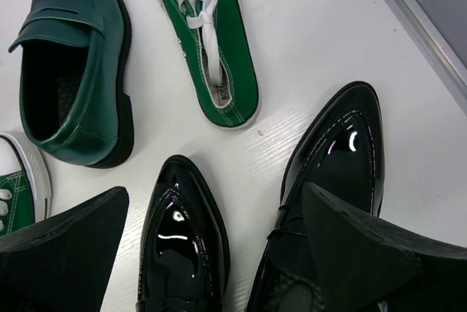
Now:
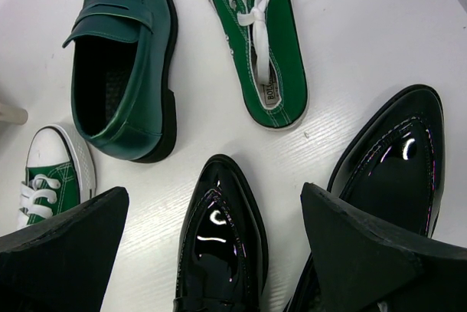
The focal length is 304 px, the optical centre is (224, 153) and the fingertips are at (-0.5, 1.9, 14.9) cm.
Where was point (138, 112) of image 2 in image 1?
[92, 116]
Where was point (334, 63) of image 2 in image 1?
[282, 64]
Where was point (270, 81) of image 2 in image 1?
[223, 82]
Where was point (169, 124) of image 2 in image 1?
[125, 128]
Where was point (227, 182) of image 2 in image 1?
[185, 182]
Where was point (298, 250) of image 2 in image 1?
[257, 245]
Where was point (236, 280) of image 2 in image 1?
[199, 276]
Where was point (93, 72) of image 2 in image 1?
[43, 77]
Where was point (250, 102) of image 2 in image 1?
[204, 102]
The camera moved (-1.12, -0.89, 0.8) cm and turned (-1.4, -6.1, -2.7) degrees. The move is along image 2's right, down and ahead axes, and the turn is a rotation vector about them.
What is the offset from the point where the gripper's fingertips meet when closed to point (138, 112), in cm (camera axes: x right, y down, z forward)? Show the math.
Same point in image 1: (92, 116)
Lens distortion: small
Without the rotation = (92, 116) rotated by (1.4, 6.1, 2.7) degrees = (130, 105)
Parallax in x = 130 − 138 = -8 px, too small to triangulate
Depth ≈ 30.3 cm
Right of the camera = (x − centre x) × depth ÷ focal length = (138 − 224) × 30.3 ÷ 304 = -8.6 cm
Down from the camera = (y − centre y) × depth ÷ focal length = (112 − 153) × 30.3 ÷ 304 = -4.1 cm
Offset = (right, down, depth) − fingertips = (-8.6, -4.1, 30.3) − (-0.5, 1.9, 14.9) = (-8.1, -6.0, 15.4) cm
Would the fingertips close on that exact spot? no
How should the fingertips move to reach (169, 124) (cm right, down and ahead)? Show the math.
Same point in image 1: (125, 128)
Lens distortion: small
Without the rotation = (125, 128) rotated by (1.4, 6.1, 2.7) degrees = (161, 118)
Parallax in x = 161 − 169 = -8 px, too small to triangulate
Depth ≈ 35.0 cm
Right of the camera = (x − centre x) × depth ÷ focal length = (169 − 224) × 35.0 ÷ 304 = -6.3 cm
Down from the camera = (y − centre y) × depth ÷ focal length = (124 − 153) × 35.0 ÷ 304 = -3.3 cm
Offset = (right, down, depth) − fingertips = (-6.3, -3.3, 35.0) − (-0.5, 1.9, 14.9) = (-5.8, -5.2, 20.1) cm
Would the fingertips close on that exact spot? no
